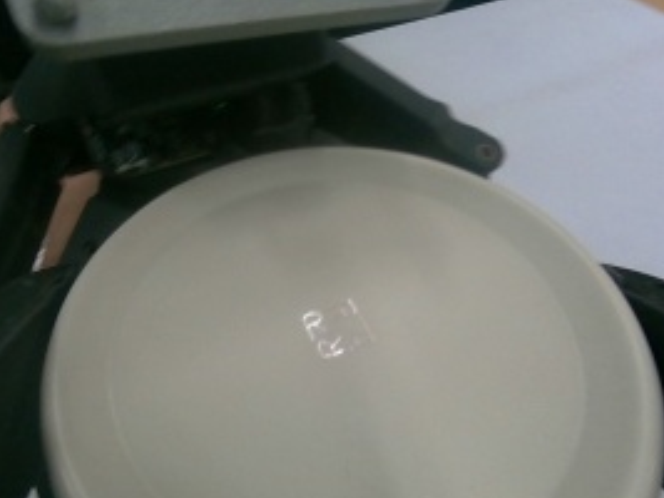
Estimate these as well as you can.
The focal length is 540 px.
Q1. What distance separates the flat lid at (x=351, y=357) from the camera?
A1. Estimated at 2.9 inches.

Q2. hey which is further back, the spot at (x=277, y=240) or the spot at (x=409, y=33)
A2. the spot at (x=409, y=33)

Q3. Say the depth of the spot at (x=550, y=359).
A3. Roughly 3.0 inches from the viewpoint.

